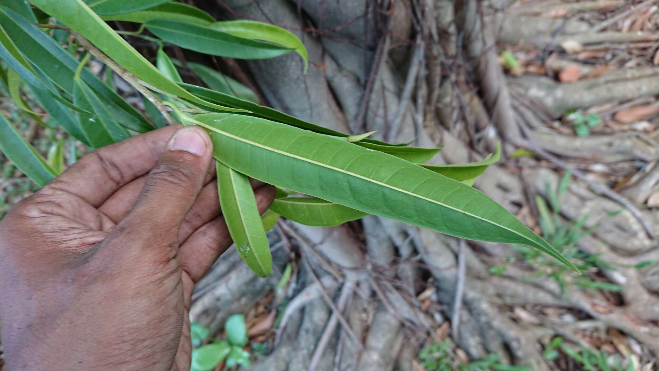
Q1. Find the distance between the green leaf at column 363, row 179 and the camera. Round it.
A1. 19cm

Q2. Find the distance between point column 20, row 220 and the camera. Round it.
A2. 24cm

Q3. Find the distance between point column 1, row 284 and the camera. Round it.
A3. 22cm

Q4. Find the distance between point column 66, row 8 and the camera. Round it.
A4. 19cm

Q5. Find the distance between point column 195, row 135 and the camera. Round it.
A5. 22cm

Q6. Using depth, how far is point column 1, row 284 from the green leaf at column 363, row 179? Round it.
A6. 20cm

